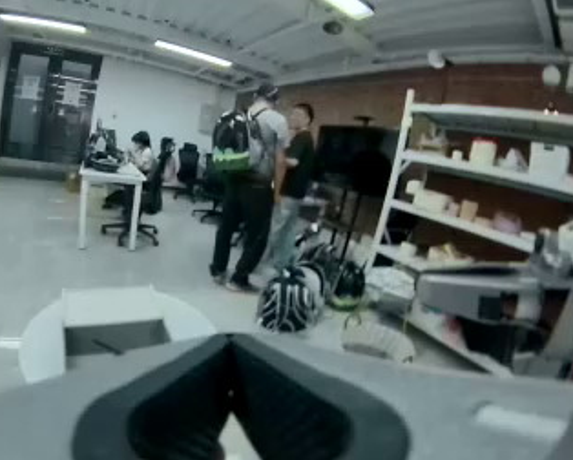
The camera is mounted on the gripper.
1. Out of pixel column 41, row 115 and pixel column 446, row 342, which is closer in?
Measured from the camera, the closer of pixel column 41, row 115 and pixel column 446, row 342 is pixel column 446, row 342.
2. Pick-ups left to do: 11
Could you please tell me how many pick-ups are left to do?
There are 11 pick-ups left to do.
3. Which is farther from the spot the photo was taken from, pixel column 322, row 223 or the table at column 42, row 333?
Depth comparison of pixel column 322, row 223 and the table at column 42, row 333: the farther is pixel column 322, row 223.
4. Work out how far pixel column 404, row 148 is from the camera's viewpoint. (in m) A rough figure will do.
From the lens, pixel column 404, row 148 is about 2.5m away.
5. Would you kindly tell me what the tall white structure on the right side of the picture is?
It is a shelving unit holding assorted items.
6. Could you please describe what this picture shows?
A robot gripper is in the foreground of an office or lab-like room, with people standing and sitting in the background, a white desk with chairs, and shelves full of assorted items.
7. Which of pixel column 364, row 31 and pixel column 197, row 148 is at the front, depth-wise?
Weighing pixel column 364, row 31 against pixel column 197, row 148 for camera distance, the nearer is pixel column 364, row 31.
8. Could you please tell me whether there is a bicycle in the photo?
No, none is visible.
